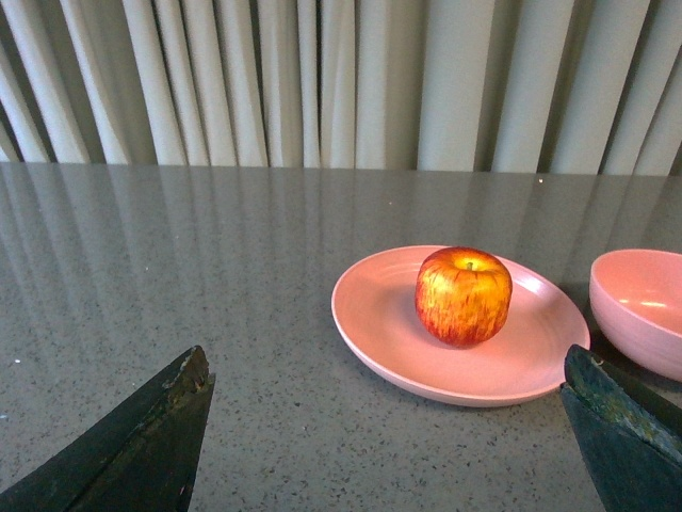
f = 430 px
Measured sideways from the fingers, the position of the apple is 75 mm right.
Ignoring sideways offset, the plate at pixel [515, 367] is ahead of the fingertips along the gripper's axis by 150 mm.
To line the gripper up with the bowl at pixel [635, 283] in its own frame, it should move 246 mm right and 128 mm down.
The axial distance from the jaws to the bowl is 227 mm.
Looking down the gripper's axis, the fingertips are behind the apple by 163 mm.
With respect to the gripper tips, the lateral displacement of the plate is 118 mm right.
